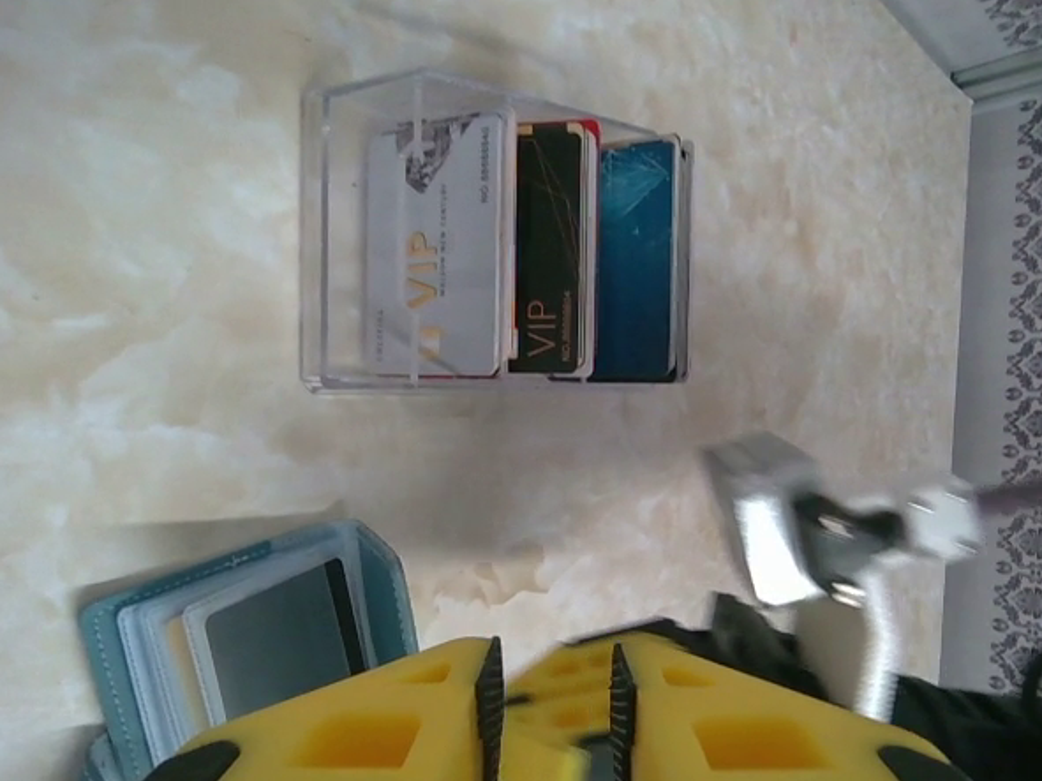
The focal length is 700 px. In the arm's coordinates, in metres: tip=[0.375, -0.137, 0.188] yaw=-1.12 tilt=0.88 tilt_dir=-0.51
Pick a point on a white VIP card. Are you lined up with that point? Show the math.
White VIP card: pixel (436, 254)
Spot straight below the gripper: (169, 526)
Offset right in the picture ≈ 0.073 m
Offset up in the picture ≈ 0.091 m
Picture right, in the arm's axes = (cos(yaw), sin(yaw)) = (cos(-1.12), sin(-1.12)) = (0.436, -0.900)
Picture up, in the arm's axes = (-sin(yaw), cos(yaw)) = (0.900, 0.436)
Move = offset right * picture right + offset up * picture up = 0.073 * (0.436, -0.900) + 0.091 * (0.900, 0.436) = (0.114, -0.026) m
New position = tip + move = (0.375, -0.137) + (0.114, -0.026) = (0.489, -0.163) m
Distance to move = sqrt(0.114^2 + (-0.026)^2) = 0.117 m
Lined up (within 0.02 m)? 0.117 >= 0.02, so no
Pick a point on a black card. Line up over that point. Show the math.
Black card: pixel (550, 148)
Spot straight below the gripper: (169, 526)
Offset right in the picture ≈ 0.101 m
Offset up in the picture ≈ 0.129 m
Picture right, in the arm's axes = (cos(yaw), sin(yaw)) = (cos(-1.12), sin(-1.12)) = (0.436, -0.900)
Picture up, in the arm's axes = (-sin(yaw), cos(yaw)) = (0.900, 0.436)
Move = offset right * picture right + offset up * picture up = 0.101 * (0.436, -0.900) + 0.129 * (0.900, 0.436) = (0.160, -0.035) m
New position = tip + move = (0.375, -0.137) + (0.160, -0.035) = (0.535, -0.172) m
Distance to move = sqrt(0.160^2 + (-0.035)^2) = 0.164 m
Lined up before the move (within 0.02 m)? 0.164 >= 0.02, so no
